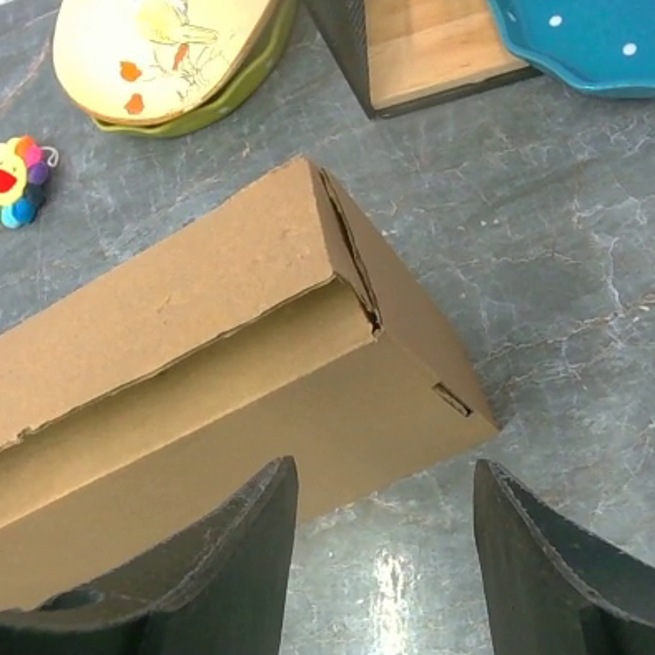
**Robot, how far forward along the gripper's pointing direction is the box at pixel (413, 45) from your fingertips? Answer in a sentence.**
Along the tool axis, the box at pixel (413, 45) sits beyond the tool tip by 34.0 cm.

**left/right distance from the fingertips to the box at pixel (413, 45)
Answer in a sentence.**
The arm's lateral step to align the jaws with the box at pixel (413, 45) is 1.7 cm to the right.

